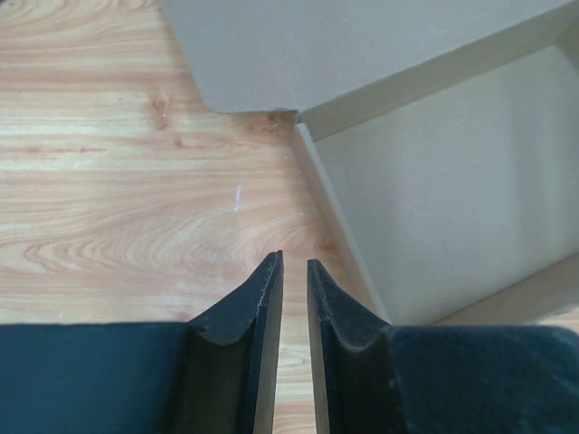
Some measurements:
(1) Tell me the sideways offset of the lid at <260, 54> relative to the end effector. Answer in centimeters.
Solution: Left by 3.2 centimeters.
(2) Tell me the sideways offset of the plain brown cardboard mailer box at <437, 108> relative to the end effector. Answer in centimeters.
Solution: Right by 12.0 centimeters.
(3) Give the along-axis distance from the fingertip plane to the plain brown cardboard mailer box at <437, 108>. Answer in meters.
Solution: About 0.191 meters.
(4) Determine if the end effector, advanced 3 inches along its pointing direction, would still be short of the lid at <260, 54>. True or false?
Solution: True.
